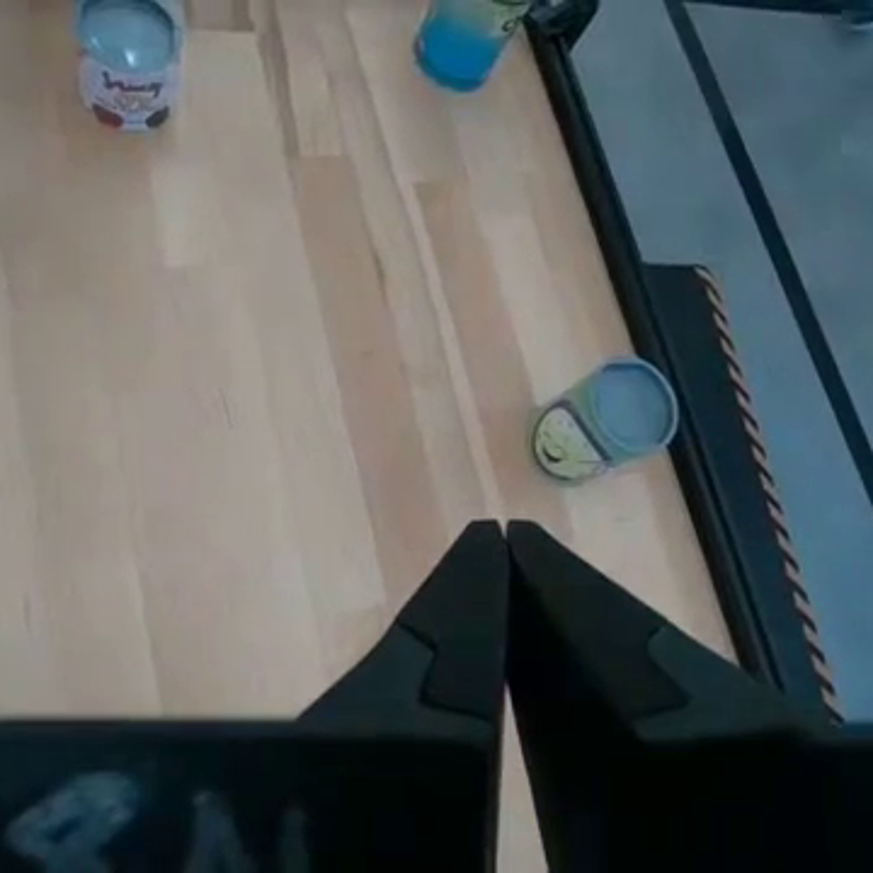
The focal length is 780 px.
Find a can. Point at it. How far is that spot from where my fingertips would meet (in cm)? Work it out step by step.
Where the fingertips would meet: at (491, 564), depth: about 10.9 cm
Can: at (612, 420), depth: about 48.3 cm
Ahead = object depth - fingertip depth = 48.3 - 10.9 = 37.4 cm
Right of the fingertips: about 11.1 cm
Down from the fingertips: about -2.5 cm
Distance = sqrt(ahead^2 + right^2 + down^2) = sqrt(37.4^2 + 11.1^2 + (-2.5)^2) = 39.1 cm
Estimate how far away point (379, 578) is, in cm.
48.5
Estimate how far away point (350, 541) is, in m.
0.48
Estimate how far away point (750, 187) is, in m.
1.98
